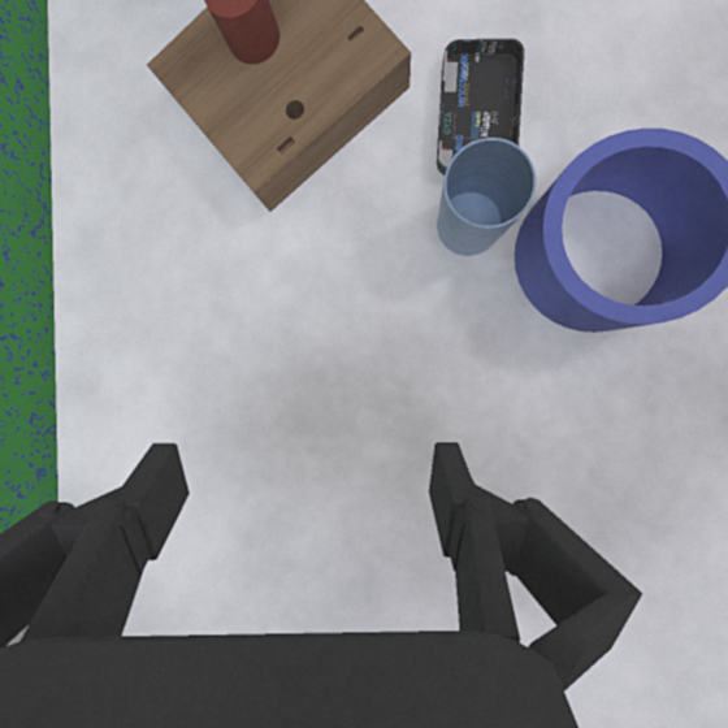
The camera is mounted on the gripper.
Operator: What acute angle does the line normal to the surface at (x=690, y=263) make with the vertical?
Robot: About 90 degrees
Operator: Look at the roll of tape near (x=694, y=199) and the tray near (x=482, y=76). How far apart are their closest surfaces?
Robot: About 2.5 centimetres
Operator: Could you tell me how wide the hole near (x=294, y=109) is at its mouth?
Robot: About 1.1 centimetres
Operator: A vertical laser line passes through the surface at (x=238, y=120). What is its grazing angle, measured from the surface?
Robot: About 90 degrees
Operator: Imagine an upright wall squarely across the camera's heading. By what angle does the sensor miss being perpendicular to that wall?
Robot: About 5 degrees
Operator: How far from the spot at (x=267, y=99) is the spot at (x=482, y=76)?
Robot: About 13.1 centimetres
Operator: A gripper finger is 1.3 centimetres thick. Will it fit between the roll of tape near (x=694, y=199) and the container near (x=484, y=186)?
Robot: No
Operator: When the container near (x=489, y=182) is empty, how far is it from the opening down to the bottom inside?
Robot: About 5.3 centimetres
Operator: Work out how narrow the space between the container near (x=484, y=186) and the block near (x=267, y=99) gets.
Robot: About 6.9 centimetres
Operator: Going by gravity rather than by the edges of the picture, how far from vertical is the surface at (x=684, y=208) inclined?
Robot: About 0 degrees
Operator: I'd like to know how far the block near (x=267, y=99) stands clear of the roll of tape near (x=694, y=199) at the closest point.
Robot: About 10.7 centimetres
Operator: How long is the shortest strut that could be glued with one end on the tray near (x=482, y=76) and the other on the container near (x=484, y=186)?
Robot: About 0.9 centimetres
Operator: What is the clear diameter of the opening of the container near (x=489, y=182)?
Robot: About 4.1 centimetres
